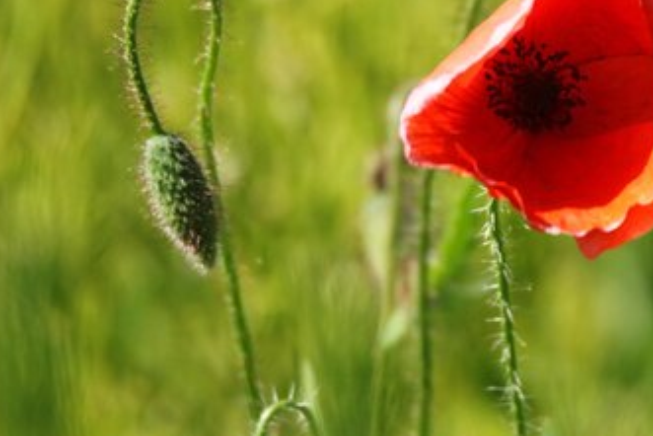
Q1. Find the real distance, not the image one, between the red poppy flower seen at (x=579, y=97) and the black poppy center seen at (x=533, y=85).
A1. 0.8 cm

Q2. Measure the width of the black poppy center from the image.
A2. 1.6 cm

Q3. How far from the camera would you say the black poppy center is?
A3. 56.7 cm

